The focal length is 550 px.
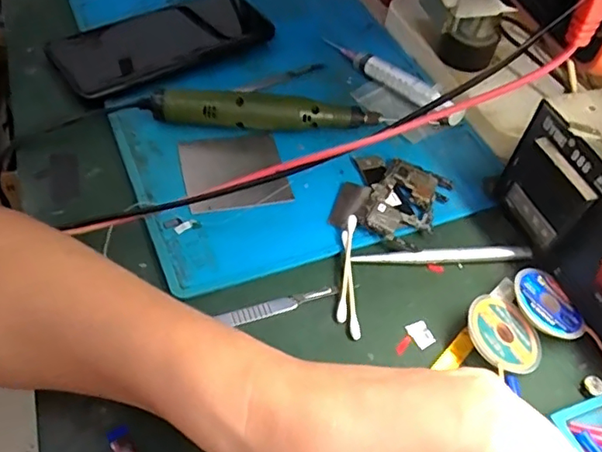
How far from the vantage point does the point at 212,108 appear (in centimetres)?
38.6

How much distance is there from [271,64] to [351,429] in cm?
34.6

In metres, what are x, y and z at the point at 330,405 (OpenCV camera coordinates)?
(0.010, 0.062, 0.187)

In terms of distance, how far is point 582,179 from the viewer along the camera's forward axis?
0.292 meters

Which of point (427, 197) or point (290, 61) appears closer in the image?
point (427, 197)

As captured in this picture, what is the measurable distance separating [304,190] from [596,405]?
20.7 centimetres

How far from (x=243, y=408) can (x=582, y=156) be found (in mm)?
222

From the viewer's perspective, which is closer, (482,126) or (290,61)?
(482,126)

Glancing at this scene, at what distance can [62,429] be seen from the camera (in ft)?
0.818

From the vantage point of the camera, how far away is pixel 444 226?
35.7cm

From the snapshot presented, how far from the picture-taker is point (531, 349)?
299mm

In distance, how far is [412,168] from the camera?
38.2 centimetres

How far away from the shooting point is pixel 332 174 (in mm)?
378

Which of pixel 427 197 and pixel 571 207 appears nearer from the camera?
pixel 571 207

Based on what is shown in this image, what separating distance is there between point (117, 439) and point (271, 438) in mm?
107

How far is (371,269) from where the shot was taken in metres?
0.331

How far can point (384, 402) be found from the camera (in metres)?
0.188

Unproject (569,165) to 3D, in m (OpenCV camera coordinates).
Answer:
(0.144, -0.032, 0.300)

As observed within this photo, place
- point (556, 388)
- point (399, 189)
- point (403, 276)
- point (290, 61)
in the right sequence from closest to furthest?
point (556, 388) → point (403, 276) → point (399, 189) → point (290, 61)

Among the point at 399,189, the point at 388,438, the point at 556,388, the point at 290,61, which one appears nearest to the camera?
the point at 388,438

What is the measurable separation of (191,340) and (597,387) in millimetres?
217

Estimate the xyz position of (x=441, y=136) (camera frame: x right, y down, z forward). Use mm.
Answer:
(102, -65, 408)

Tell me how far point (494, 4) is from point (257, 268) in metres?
0.244
